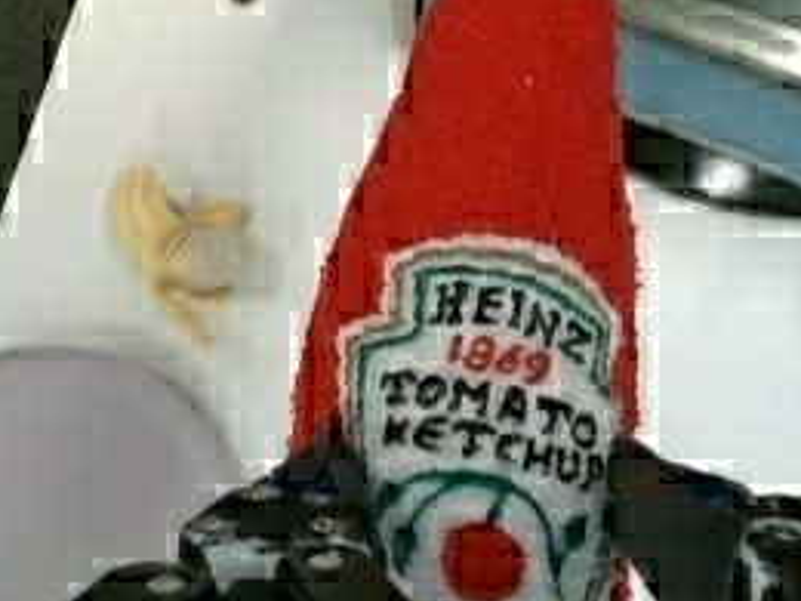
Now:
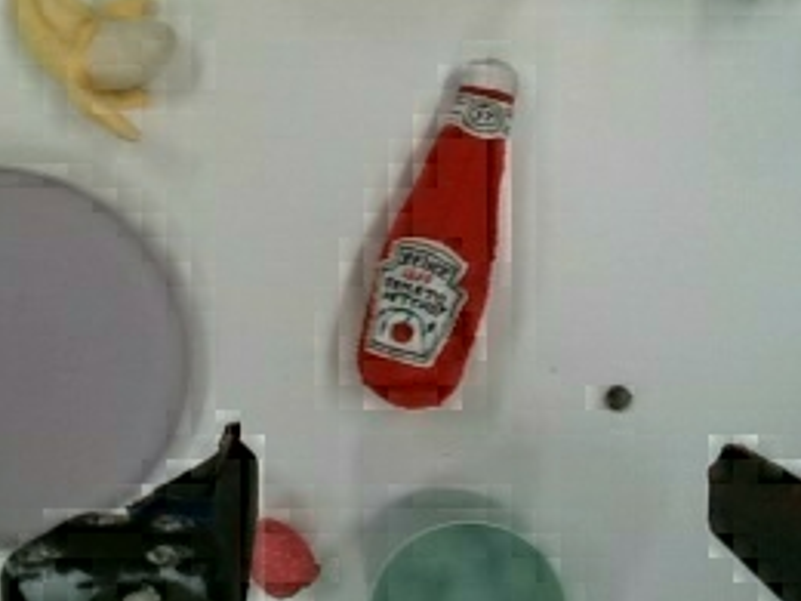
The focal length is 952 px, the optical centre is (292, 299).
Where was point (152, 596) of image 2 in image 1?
on the gripper
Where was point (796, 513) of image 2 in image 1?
on the gripper
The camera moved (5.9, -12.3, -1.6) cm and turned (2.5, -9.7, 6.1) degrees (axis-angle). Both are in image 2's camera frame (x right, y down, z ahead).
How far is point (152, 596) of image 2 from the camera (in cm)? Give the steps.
In image 1: it moves with the camera, so can't triangulate
Depth by eye ≈ 10.2 cm
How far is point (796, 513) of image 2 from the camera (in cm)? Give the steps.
In image 1: it moves with the camera, so can't triangulate
Depth by eye ≈ 14.4 cm
